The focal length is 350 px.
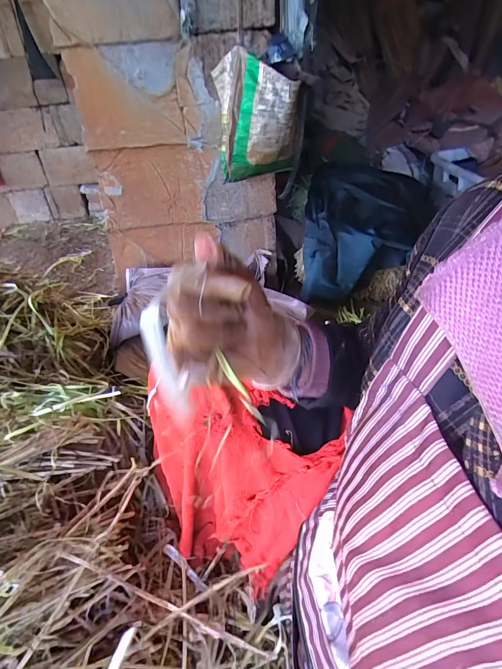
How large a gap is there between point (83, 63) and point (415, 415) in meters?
0.83

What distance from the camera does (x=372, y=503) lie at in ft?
0.72

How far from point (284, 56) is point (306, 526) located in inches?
33.14

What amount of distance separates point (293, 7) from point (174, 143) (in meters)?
0.38

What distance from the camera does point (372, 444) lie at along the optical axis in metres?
0.24

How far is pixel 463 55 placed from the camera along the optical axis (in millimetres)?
2019

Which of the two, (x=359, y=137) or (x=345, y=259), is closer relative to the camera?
(x=345, y=259)

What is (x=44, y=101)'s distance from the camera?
157.6cm

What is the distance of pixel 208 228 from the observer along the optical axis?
3.075 feet

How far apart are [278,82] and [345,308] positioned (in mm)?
596

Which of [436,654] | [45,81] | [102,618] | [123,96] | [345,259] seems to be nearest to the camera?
[436,654]

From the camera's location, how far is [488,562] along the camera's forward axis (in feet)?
0.51

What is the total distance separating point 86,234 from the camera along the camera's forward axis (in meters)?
1.88

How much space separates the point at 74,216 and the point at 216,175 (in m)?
1.48

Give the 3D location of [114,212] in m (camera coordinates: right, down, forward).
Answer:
(-0.334, -0.298, 0.865)

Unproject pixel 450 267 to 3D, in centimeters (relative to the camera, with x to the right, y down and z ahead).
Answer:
(10.4, -3.5, 18.5)

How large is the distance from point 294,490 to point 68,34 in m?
0.84

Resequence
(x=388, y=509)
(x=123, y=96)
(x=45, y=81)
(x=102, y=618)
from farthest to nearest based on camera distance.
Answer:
(x=45, y=81), (x=123, y=96), (x=102, y=618), (x=388, y=509)

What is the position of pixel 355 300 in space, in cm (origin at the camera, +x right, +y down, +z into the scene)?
(31.9, -10.4, 108.4)

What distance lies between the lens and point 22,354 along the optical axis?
0.67 m

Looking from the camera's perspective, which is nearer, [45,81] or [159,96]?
[159,96]

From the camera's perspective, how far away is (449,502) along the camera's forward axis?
6.94 inches

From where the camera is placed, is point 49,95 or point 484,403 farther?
point 49,95
